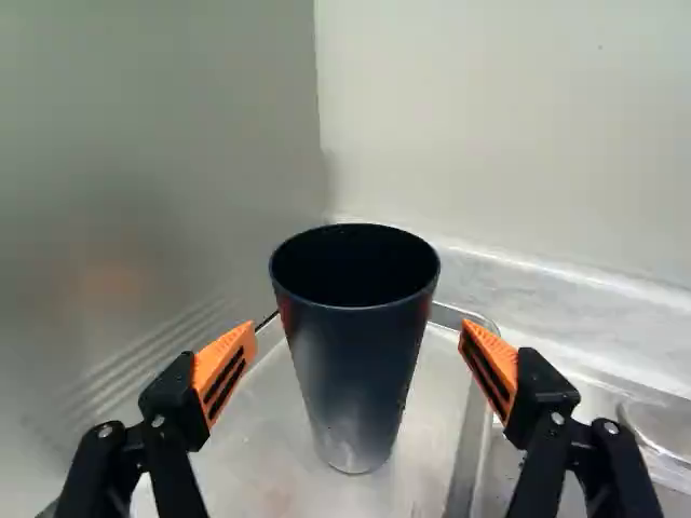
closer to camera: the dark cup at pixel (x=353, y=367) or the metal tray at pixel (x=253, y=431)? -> That would be the dark cup.
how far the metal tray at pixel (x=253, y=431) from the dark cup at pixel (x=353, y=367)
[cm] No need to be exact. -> It's about 16 centimeters.
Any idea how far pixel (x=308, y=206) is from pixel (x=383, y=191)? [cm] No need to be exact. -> ~11 centimeters
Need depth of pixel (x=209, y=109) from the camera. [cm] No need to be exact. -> Approximately 18 centimeters.
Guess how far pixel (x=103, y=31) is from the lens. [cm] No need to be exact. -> Close to 12 centimeters.
